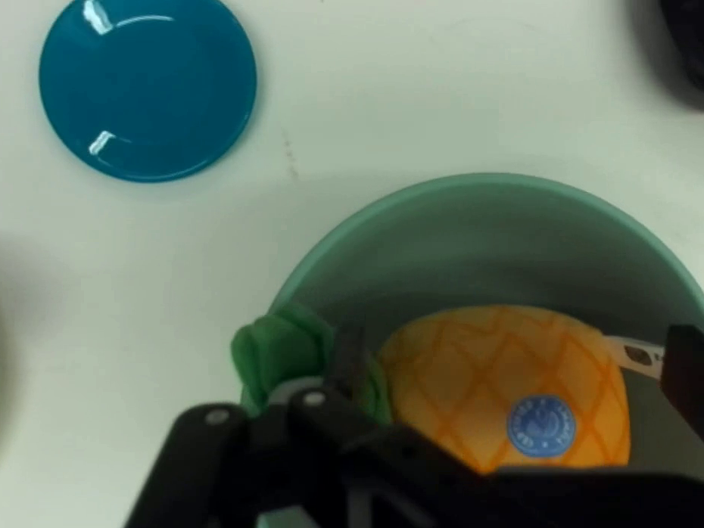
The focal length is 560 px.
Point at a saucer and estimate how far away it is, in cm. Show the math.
Position in the image: (147, 91)
Edges: (39, 91), (256, 91)
Span in pixels = 256 - 39 = 217 px
Actual span ≈ 10.0 cm
Depth = focal length × actual span / span in pixels = 560 × 10.0 / 217 = 25.8 cm
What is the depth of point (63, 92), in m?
0.26
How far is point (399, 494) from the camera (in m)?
0.08
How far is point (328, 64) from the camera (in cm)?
27.8
